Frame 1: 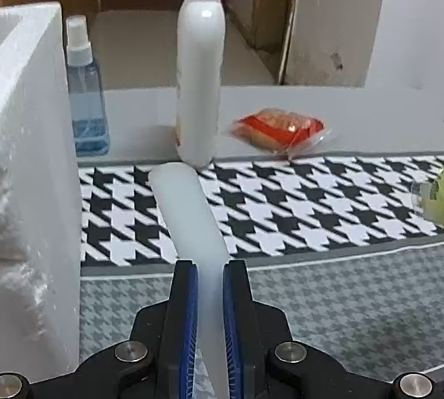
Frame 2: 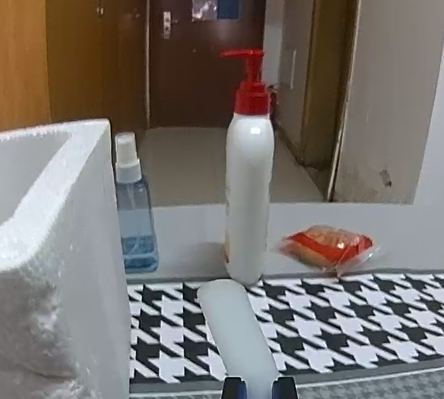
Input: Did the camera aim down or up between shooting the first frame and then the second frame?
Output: up
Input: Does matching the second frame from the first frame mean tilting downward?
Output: no
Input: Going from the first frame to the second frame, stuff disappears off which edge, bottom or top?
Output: bottom
